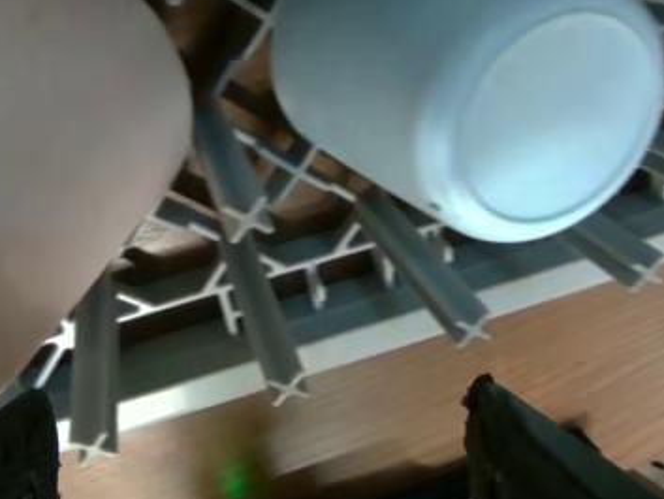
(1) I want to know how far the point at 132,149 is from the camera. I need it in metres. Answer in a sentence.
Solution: The point at 132,149 sits 0.119 m from the camera.
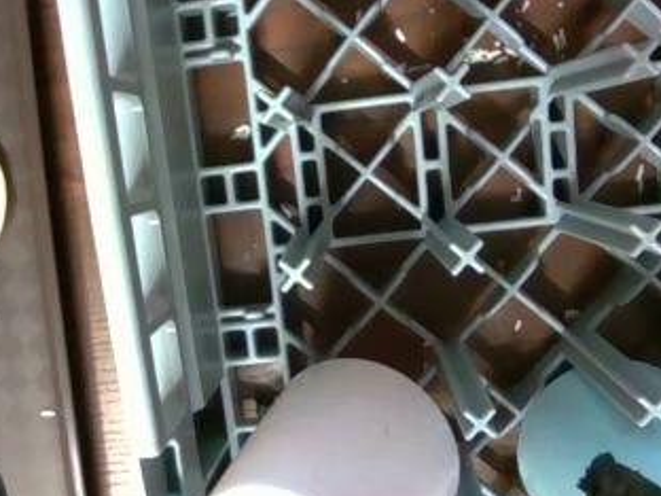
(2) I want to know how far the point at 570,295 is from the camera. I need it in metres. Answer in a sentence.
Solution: The point at 570,295 sits 0.304 m from the camera.
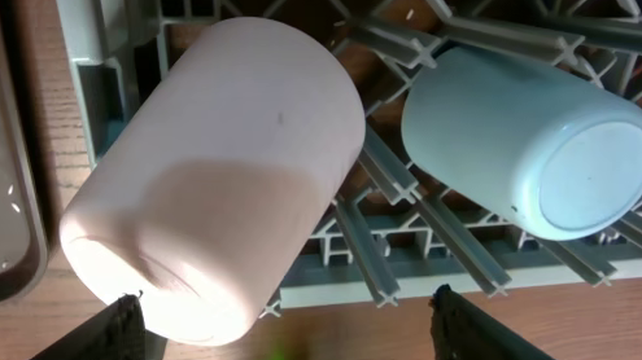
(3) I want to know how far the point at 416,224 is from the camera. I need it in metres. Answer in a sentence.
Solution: The point at 416,224 sits 0.276 m from the camera.
